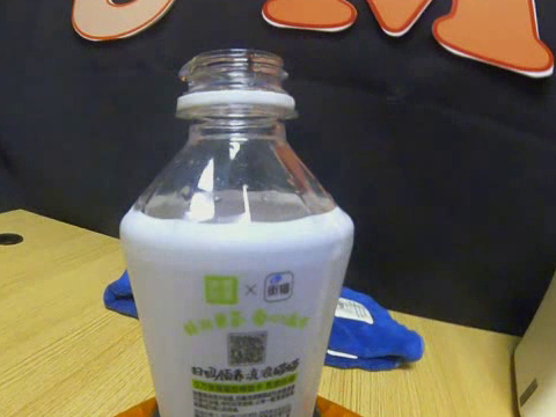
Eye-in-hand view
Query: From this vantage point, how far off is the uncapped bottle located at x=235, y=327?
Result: 7.5 centimeters
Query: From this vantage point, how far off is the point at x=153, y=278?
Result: 7.7 centimeters
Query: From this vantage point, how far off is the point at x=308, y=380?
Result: 9.0 centimeters
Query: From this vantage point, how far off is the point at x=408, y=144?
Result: 40.8 centimeters
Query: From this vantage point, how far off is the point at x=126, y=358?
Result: 29.0 centimeters
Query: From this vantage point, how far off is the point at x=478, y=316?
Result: 44.5 centimeters
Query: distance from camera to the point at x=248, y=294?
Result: 7.4 centimeters
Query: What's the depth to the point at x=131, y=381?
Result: 25.9 centimeters
